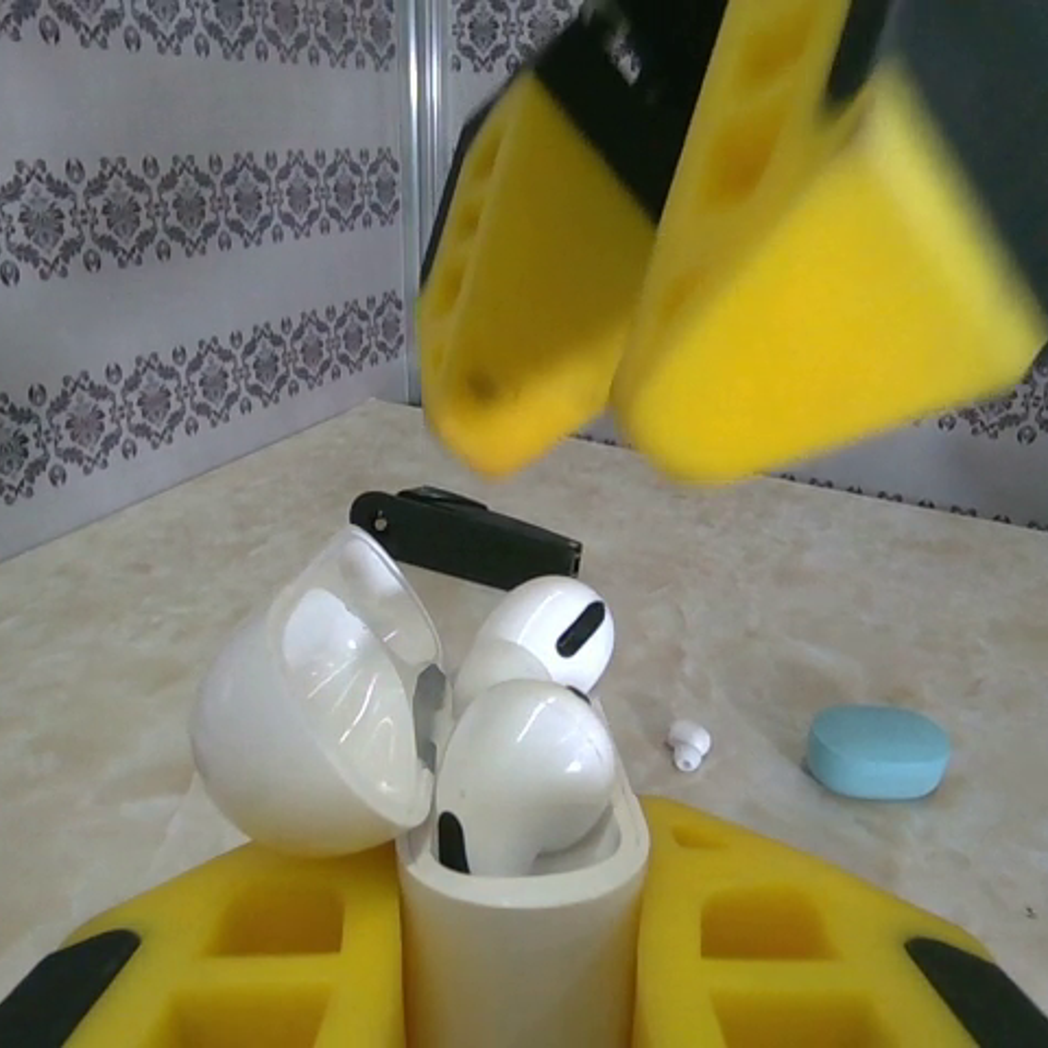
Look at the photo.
[request] Moving the loose earbud near [691, 747] the least distance sideways to touch a side border, which border, right or left, would it touch?
[reply] right
[request] Imagine wiping the image blank with a sideways stroke beginning at the right border. Does the blue case near [878, 747] vanish ahead of the centre point?
[reply] yes
